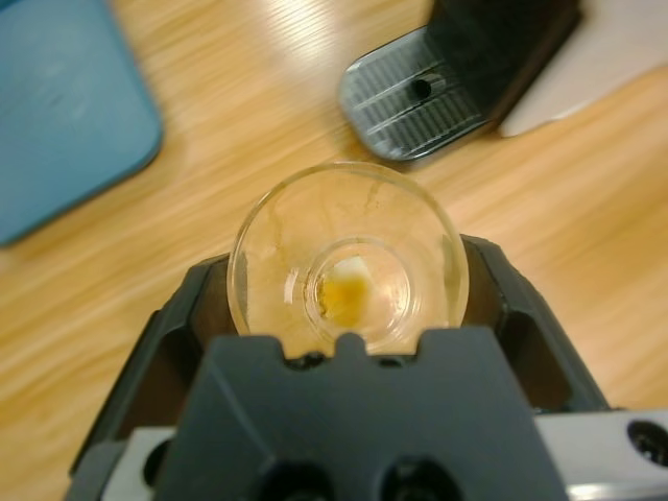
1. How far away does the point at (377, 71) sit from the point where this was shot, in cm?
About 20.7cm
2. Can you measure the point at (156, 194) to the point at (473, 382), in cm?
About 24.3cm
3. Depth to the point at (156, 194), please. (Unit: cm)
About 22.2cm
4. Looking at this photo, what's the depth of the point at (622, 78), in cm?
About 21.5cm
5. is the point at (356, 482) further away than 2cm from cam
Yes
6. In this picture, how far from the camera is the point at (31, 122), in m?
About 0.232m
